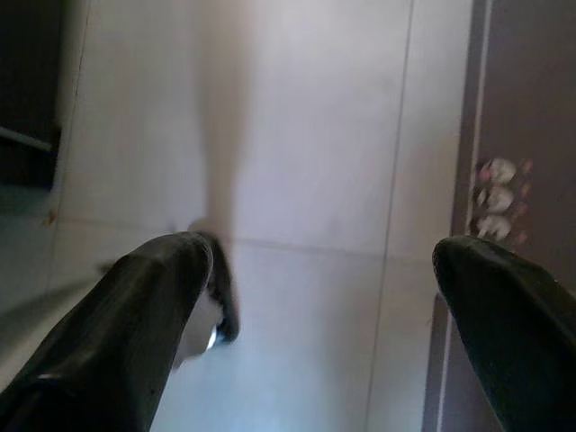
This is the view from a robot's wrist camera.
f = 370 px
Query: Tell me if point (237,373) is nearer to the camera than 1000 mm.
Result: Yes.
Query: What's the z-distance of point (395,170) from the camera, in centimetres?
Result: 66.2 cm.
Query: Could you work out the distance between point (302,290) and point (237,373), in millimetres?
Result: 193 mm.
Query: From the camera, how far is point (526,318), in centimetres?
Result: 6.6 cm.
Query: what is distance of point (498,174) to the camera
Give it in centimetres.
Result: 65.9 cm.
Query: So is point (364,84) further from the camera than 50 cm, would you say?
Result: Yes.
